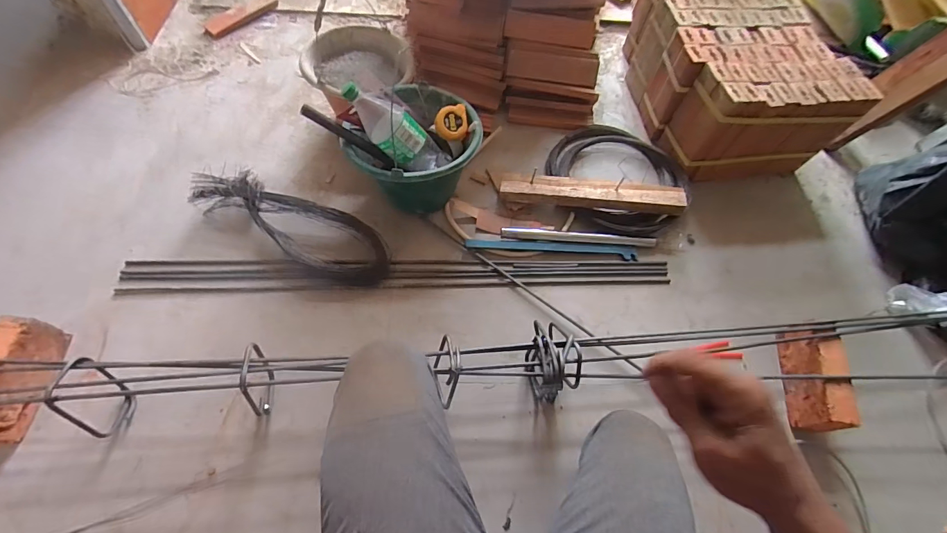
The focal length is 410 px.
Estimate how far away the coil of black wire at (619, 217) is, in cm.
104.0
